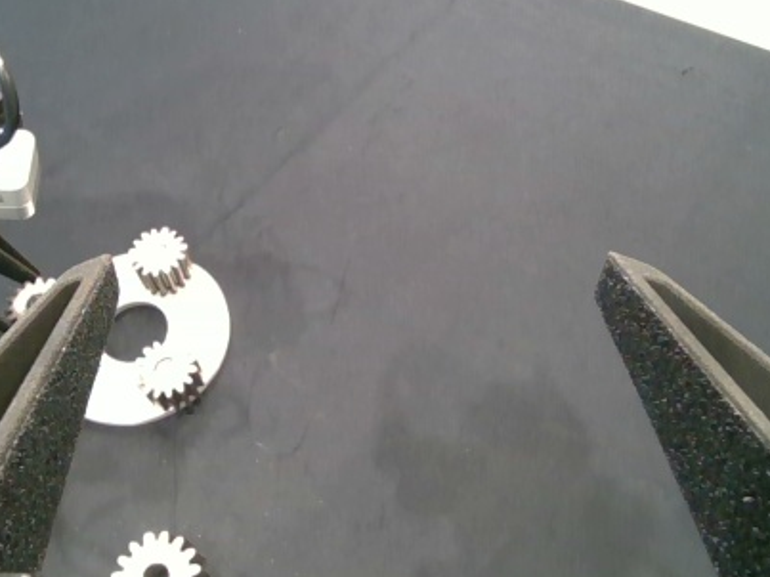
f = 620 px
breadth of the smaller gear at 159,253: 0.04 metres
